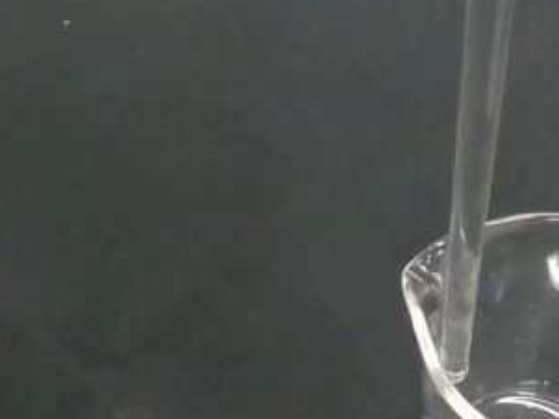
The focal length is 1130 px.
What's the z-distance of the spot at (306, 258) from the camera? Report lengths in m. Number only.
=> 0.409
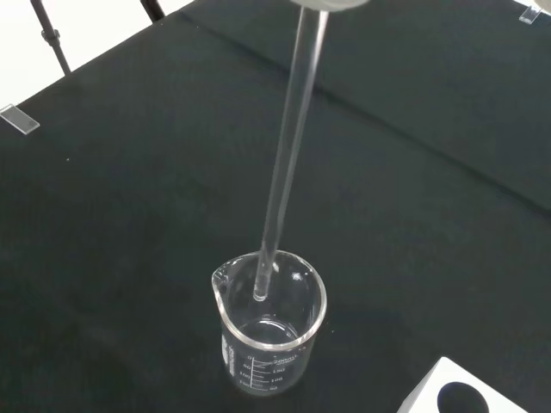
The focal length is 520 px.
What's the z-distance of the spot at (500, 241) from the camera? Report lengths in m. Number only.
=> 0.484
